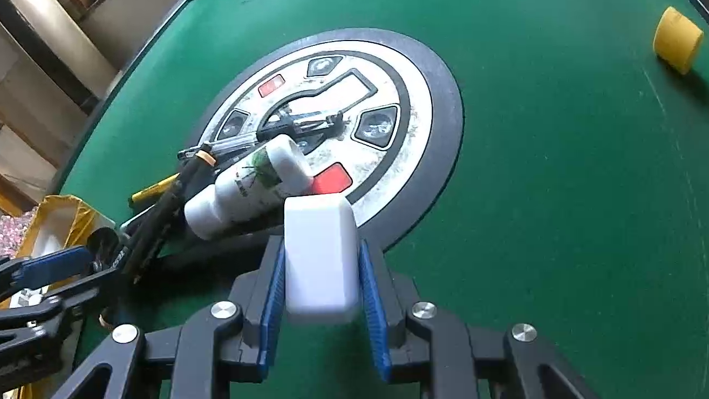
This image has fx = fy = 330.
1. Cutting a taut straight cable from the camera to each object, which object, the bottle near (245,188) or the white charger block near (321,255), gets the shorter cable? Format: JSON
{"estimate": "the white charger block"}
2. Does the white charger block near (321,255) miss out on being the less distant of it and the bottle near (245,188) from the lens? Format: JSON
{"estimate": "no"}
